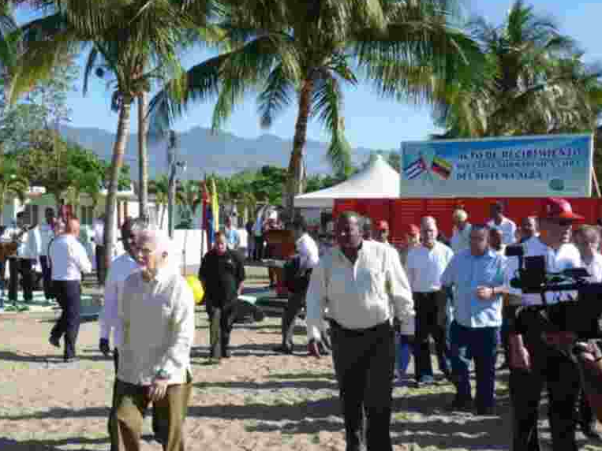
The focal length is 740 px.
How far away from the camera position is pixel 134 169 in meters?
75.9

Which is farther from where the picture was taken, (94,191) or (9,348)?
(94,191)

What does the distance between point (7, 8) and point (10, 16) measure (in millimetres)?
344

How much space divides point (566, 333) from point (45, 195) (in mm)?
34610

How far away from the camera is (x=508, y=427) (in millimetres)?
6780

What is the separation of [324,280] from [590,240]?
2970 mm

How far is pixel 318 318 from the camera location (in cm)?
561

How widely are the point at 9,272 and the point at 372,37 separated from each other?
9.60 m

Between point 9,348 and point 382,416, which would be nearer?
point 382,416

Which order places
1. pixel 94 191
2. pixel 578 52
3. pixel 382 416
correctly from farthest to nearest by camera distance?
pixel 94 191
pixel 578 52
pixel 382 416

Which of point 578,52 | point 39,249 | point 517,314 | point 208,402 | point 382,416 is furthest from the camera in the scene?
point 578,52

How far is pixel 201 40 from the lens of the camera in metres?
16.7

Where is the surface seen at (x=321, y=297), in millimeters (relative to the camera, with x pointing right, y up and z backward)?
(152, -538, -5541)

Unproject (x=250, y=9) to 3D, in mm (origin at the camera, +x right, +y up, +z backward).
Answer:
(-1098, 4679, -16279)

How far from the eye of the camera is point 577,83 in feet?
93.2

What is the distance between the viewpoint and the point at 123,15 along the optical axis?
1392 cm

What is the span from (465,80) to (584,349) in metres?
14.5

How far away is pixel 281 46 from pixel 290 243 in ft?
16.9

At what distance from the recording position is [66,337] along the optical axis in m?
9.86

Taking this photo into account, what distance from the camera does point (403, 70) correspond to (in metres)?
17.1

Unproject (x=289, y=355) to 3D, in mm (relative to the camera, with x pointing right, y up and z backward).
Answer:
(-170, -1874, -10623)

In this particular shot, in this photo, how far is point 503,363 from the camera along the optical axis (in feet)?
32.3

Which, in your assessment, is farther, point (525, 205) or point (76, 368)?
point (525, 205)
